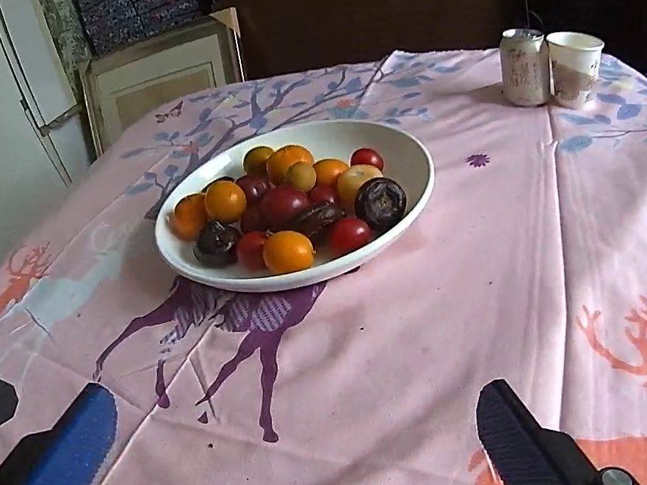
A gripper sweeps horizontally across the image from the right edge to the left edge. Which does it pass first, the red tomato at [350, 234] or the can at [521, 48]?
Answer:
the can
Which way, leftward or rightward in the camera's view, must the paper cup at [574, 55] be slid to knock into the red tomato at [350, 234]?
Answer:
leftward
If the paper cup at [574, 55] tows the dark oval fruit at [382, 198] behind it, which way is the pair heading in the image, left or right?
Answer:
right
